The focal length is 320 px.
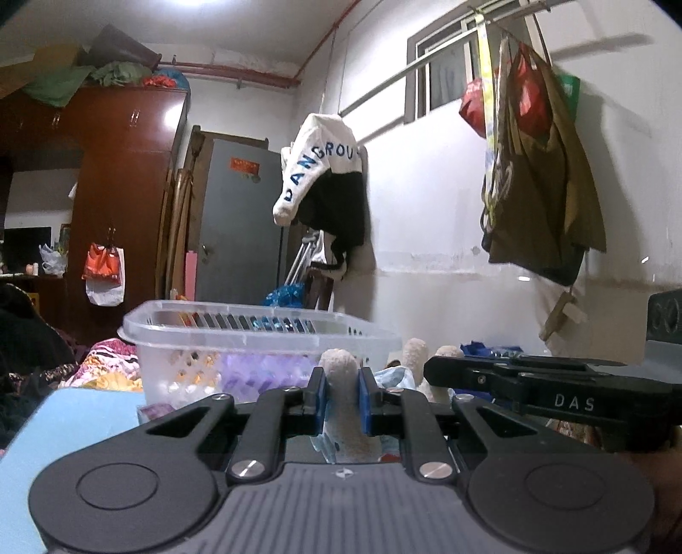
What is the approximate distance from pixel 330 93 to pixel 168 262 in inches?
73.94

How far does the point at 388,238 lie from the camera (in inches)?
54.33

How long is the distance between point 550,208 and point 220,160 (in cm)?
265.3

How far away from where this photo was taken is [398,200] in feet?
4.30

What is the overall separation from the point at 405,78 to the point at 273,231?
1872mm

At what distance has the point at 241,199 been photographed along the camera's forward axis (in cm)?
260.9

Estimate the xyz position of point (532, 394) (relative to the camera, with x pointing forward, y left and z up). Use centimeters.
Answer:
(12.0, -8.7, -4.2)

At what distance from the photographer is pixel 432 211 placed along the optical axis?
113.3 cm

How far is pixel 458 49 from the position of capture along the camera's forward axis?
1026 mm

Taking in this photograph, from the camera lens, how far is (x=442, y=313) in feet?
3.52

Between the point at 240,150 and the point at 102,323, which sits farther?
the point at 240,150

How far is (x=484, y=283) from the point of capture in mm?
907

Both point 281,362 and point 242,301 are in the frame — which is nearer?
point 281,362

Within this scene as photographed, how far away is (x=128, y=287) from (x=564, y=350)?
8.350 feet

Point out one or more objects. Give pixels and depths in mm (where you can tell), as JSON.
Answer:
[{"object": "glossy brown wardrobe", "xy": [128, 171], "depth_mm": 1859}, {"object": "cream plush toy", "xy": [341, 375], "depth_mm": 142}, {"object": "white jacket", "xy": [320, 166], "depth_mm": 1309}, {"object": "clear plastic basket", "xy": [256, 333]}, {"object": "grey door", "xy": [239, 222], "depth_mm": 2634}]

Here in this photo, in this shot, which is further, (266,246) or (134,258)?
(266,246)

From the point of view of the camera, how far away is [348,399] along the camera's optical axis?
0.14 m

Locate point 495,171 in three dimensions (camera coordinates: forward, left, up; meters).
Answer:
(0.560, -0.319, 0.270)
